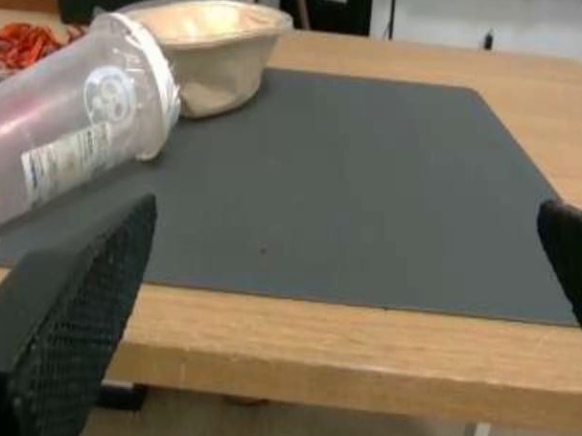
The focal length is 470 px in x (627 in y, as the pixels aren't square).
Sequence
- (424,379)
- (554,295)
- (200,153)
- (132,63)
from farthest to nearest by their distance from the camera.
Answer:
(200,153)
(132,63)
(554,295)
(424,379)

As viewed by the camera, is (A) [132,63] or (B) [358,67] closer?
(A) [132,63]

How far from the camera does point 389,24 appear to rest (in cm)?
253.6

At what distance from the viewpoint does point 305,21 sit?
2657mm

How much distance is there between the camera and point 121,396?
1121 mm

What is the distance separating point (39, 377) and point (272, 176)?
280 millimetres

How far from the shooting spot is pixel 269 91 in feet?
1.651

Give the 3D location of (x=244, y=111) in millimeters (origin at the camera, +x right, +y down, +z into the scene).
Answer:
(-45, -78, 452)

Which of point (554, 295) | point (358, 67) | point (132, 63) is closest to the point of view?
point (554, 295)

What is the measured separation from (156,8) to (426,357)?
0.391 m

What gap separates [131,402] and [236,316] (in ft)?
3.287

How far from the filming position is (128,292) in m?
0.105

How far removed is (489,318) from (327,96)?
0.308 m

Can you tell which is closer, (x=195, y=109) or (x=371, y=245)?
(x=371, y=245)

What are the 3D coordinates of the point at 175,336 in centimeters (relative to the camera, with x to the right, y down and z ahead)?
(-5.4, 4.2, 22.0)

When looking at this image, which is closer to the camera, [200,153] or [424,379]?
[424,379]

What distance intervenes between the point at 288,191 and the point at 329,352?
0.131 meters

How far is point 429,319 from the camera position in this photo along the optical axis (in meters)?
0.233

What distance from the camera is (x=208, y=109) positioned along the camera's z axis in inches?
16.74

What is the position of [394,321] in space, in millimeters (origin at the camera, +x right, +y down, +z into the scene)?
(52, 39, 231)

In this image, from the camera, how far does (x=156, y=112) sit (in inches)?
12.62

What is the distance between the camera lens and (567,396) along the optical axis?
0.200 meters

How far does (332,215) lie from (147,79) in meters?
0.142
